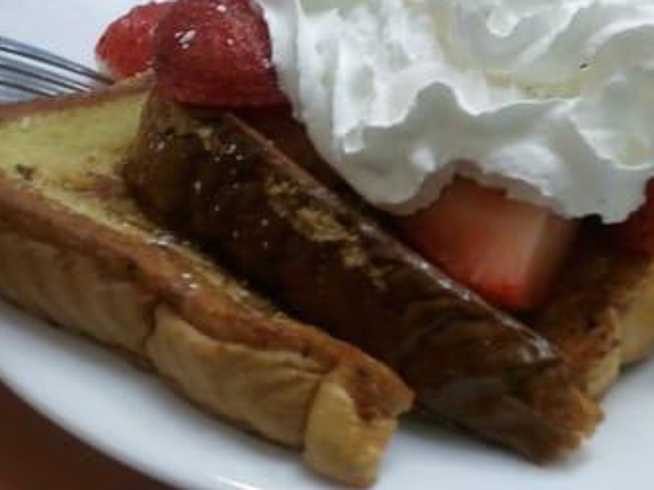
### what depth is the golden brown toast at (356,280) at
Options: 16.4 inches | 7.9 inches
16.4 inches

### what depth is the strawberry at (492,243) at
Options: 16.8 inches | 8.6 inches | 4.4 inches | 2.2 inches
16.8 inches

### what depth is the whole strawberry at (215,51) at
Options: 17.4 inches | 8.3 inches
17.4 inches

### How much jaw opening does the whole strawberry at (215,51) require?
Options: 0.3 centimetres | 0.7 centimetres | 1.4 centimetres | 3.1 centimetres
3.1 centimetres

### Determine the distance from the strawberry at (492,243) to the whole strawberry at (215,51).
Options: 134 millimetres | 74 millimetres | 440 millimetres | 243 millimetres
74 millimetres

